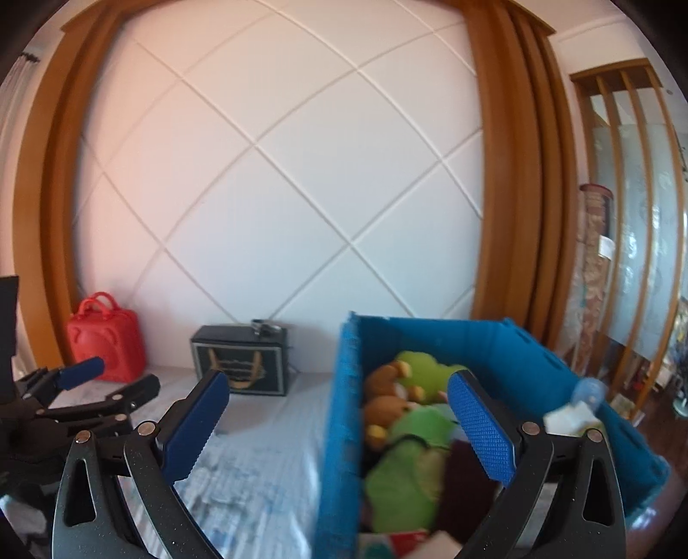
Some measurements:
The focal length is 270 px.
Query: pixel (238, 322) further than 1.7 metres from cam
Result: No
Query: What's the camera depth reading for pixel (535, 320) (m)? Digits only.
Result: 0.791
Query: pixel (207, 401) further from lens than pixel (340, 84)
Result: No
